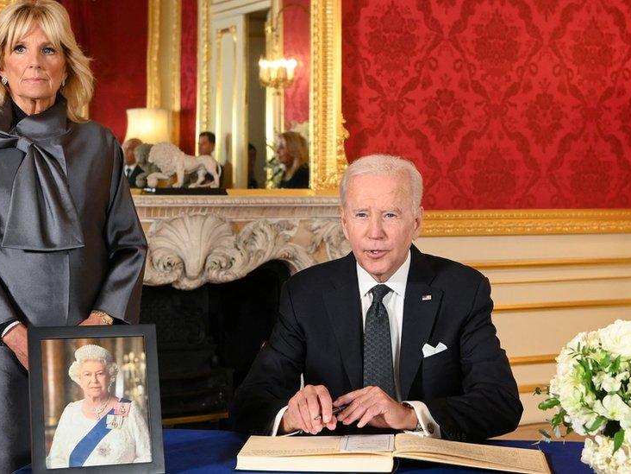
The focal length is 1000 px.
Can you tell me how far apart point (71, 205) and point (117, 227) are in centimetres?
16

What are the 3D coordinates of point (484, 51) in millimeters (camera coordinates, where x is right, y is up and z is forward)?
(879, 967, 5221)

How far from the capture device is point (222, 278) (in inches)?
178

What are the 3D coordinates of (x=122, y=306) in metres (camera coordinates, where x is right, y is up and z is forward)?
(-0.48, -0.17, 2.50)

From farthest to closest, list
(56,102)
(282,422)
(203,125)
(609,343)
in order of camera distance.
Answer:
(203,125), (56,102), (282,422), (609,343)

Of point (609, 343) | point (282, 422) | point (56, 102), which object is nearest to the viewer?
point (609, 343)

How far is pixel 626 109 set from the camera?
18.4 feet

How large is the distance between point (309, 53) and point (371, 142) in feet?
1.83

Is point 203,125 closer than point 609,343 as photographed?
No

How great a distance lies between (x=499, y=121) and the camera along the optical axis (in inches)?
208

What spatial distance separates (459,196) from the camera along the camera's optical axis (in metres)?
5.23

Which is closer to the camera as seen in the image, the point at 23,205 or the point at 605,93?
the point at 23,205

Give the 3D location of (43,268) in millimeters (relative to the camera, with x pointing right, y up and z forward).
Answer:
(-663, -78, 2424)

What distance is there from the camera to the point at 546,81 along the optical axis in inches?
212

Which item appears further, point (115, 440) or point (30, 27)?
point (30, 27)

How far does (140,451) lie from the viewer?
1755mm

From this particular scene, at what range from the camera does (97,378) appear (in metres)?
1.76

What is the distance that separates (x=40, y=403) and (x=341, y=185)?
3.36ft

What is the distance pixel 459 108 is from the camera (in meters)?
5.18

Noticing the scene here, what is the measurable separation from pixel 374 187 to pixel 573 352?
2.62 ft

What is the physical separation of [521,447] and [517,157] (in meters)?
3.47

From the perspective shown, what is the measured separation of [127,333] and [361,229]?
0.78m

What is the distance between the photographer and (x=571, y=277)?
5521 millimetres
